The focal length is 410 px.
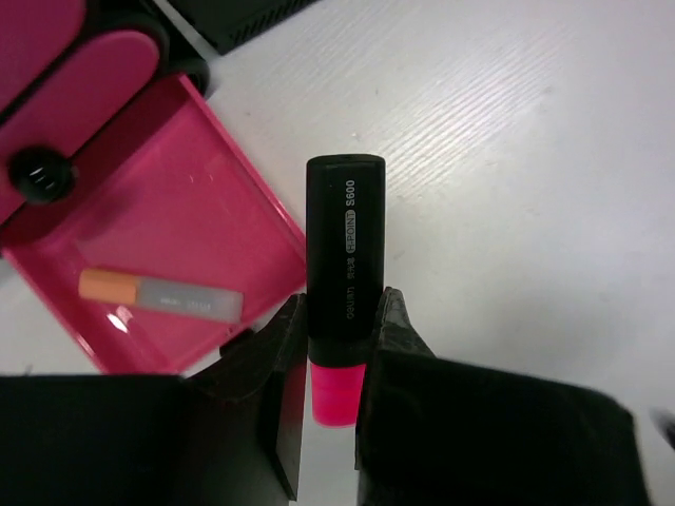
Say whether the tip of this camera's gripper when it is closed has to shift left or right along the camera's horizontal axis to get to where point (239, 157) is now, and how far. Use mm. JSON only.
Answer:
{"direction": "left", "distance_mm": 55}

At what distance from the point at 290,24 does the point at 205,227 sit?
152mm

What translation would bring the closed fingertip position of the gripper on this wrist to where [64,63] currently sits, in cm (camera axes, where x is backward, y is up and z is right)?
(-2.5, 10.0, -11.2)

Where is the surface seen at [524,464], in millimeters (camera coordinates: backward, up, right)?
(-29, -15, 13)

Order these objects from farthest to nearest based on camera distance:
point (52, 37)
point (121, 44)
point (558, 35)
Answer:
1. point (558, 35)
2. point (121, 44)
3. point (52, 37)

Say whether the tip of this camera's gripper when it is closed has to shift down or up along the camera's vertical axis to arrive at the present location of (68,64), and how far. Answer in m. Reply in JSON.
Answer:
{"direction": "up", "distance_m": 0.100}

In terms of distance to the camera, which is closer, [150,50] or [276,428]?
[276,428]

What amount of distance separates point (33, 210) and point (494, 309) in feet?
1.05

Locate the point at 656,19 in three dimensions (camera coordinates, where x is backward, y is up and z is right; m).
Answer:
(-0.264, 0.154, 0.204)

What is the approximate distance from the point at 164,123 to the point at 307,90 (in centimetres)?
10.1

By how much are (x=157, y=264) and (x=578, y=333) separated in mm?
305

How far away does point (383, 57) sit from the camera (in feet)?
0.92

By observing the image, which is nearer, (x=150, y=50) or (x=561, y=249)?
(x=150, y=50)

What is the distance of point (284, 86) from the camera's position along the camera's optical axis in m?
0.29

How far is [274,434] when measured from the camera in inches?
2.84

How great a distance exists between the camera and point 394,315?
118mm

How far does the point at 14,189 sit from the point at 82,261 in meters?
0.10

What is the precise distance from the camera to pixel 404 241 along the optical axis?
0.956 ft

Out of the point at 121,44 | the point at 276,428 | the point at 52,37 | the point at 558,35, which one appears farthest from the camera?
the point at 558,35

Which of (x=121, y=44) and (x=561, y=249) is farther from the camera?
(x=561, y=249)

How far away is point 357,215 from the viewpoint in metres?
0.13

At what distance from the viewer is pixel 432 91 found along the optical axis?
27.9 centimetres

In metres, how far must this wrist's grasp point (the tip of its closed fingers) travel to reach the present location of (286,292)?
0.15

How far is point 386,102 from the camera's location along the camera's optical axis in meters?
0.28

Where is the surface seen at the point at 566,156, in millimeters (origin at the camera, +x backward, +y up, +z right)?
(-277, 69, 153)

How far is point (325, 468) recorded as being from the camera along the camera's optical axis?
316 mm

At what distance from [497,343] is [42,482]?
0.983 feet
